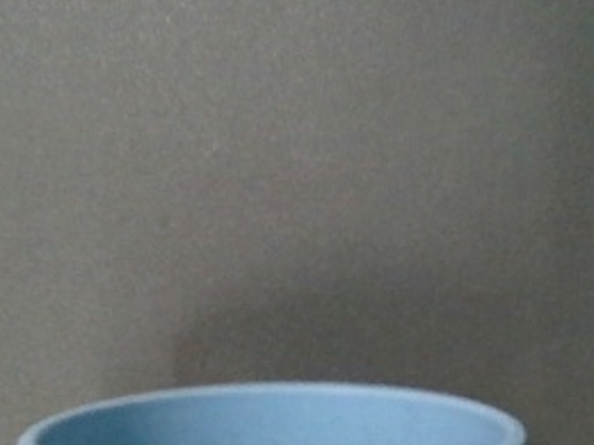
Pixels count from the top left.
Distance from camera to pixel <359, 229>: does it exceed 8.2 cm?
A. No
B. Yes
B.

Roughly how far is pixel <531, 361> from pixel <163, 170> in the actual scene?
A. 4 cm
B. 8 cm
B.

Measure how far pixel <359, 229> and pixel <142, 122> are from each other.
A. 15 cm
B. 10 cm
C. 5 cm
D. 7 cm
C.

How far from the camera would you say pixel <142, 122> is?
A. 2 cm
B. 19 cm
C. 9 cm
D. 5 cm
B.

If I'm looking through this camera, how far away is pixel <163, 170>?
A. 53 cm
B. 89 cm
C. 31 cm
D. 18 cm
D.

dist pixel <483, 117> to pixel <71, 188>?
A. 5 cm
B. 8 cm
B.

